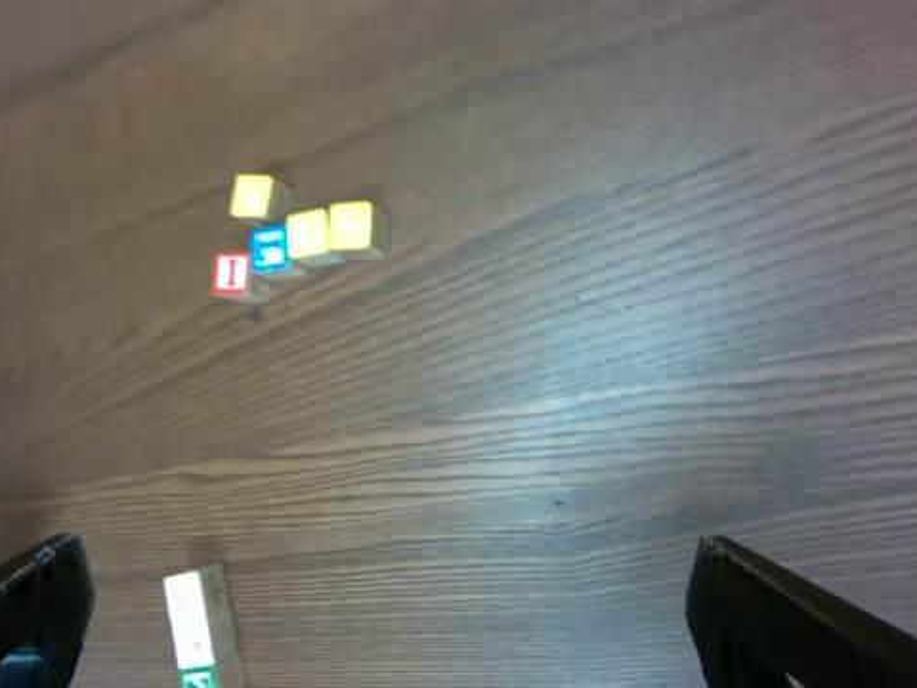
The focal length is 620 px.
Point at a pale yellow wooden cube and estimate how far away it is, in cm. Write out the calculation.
Pixel: (356, 218)
Opposite edges: (329, 230), (386, 230)
Apparent span = 386 - 329 = 57 px
Actual span ≈ 3.8 cm
Depth = focal length * actual span / apparent span = 620 * 3.8 / 57 = 41.3 cm
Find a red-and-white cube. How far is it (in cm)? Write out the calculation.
Pixel: (235, 285)
Opposite edges: (241, 253), (241, 301)
Apparent span = 301 - 253 = 48 px
Actual span ≈ 3.4 cm
Depth = focal length * actual span / apparent span = 620 * 3.4 / 48 = 43.9 cm
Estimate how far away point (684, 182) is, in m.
0.36
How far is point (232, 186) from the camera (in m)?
0.48
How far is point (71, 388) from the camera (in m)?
0.52
